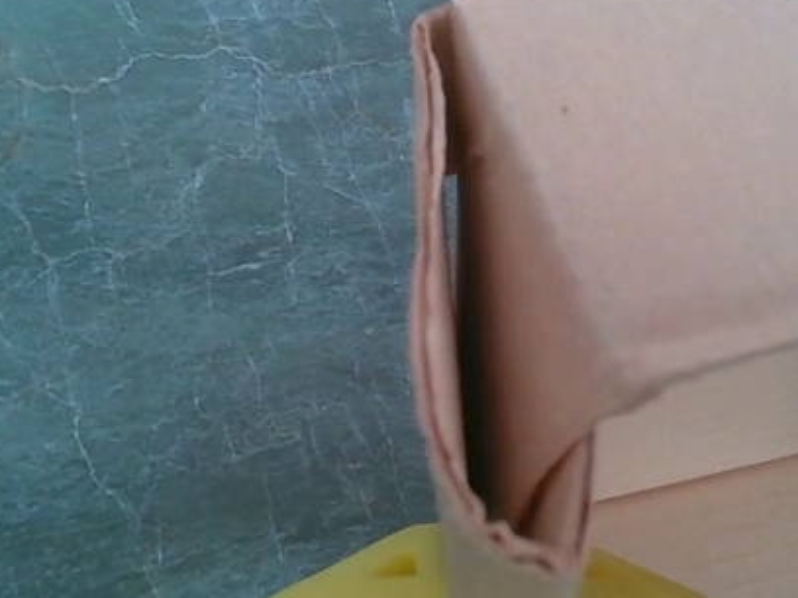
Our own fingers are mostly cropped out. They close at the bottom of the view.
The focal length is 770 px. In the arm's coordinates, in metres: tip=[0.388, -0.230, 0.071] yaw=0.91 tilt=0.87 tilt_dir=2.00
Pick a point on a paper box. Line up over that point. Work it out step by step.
Paper box: at (787, 204)
Going straight down, the gripper lands at: (342, 556)
Error right in the picture ≈ 0.005 m
Error up in the picture ≈ 0.031 m
Picture right, in the arm's axes = (cos(yaw), sin(yaw)) = (cos(0.91), sin(0.91)) = (0.614, 0.790)
Picture up, in the arm's axes = (-sin(yaw), cos(yaw)) = (-0.790, 0.614)
Move = error right · picture right + error up · picture up = 0.005 · (0.614, 0.790) + 0.031 · (-0.790, 0.614) = (-0.021, 0.023) m
Goal = tip + move = (0.388, -0.230) + (-0.021, 0.023) = (0.367, -0.207) m
Length of the move = √((-0.021)² + 0.023²) = 0.031 m
Lined up before the move (within 0.02 m)? 0.031 ≥ 0.02, so no
